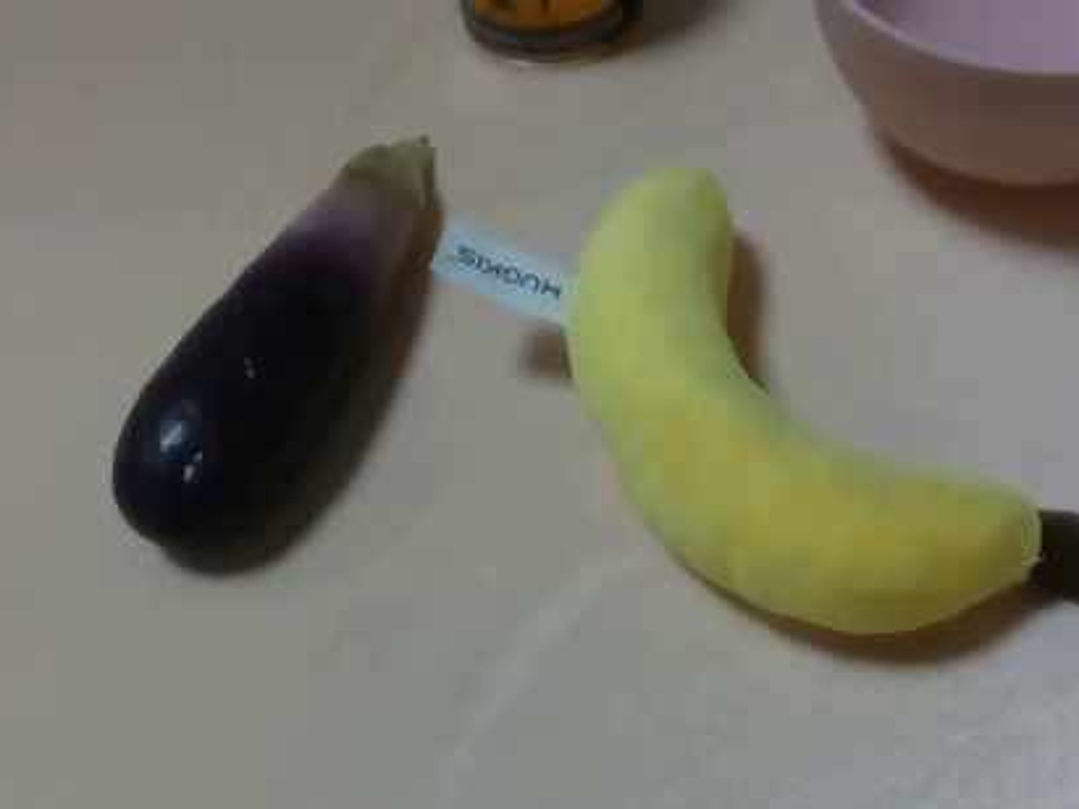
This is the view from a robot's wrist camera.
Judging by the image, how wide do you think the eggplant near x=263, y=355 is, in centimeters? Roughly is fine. ~4 centimeters.
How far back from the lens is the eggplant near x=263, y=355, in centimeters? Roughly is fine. ~44 centimeters.
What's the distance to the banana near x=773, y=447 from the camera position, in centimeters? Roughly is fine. ~40 centimeters.
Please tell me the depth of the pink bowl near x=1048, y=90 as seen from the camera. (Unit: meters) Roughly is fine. ~0.43 meters.
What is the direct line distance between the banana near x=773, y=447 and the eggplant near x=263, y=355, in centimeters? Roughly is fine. ~15 centimeters.
